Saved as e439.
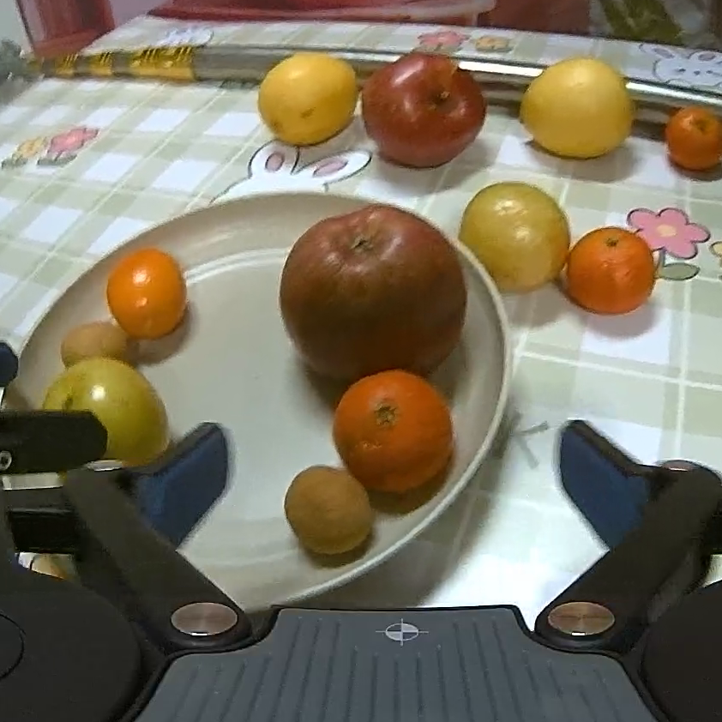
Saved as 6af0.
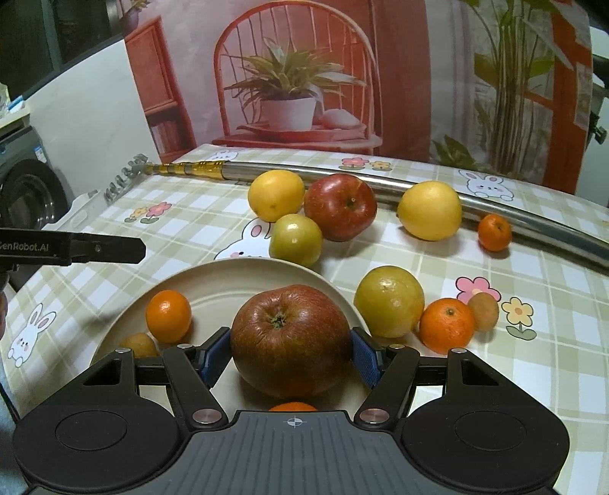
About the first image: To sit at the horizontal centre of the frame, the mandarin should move left.
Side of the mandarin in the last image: left.
